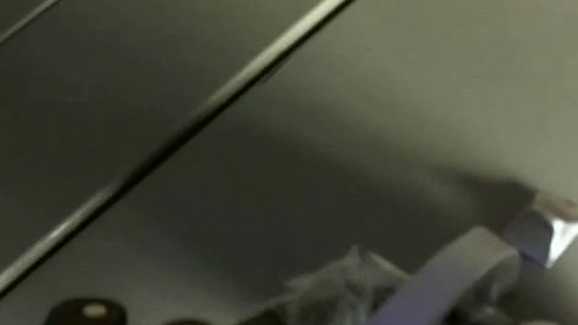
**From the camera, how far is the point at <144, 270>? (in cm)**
19.7 centimetres

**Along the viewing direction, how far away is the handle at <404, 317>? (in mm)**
137 millimetres

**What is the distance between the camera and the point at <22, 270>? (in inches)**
7.9 inches

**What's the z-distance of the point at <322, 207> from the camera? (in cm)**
20.0 centimetres

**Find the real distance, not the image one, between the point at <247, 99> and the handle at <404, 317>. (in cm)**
10.9 centimetres

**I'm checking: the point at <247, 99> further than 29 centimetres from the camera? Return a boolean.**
false

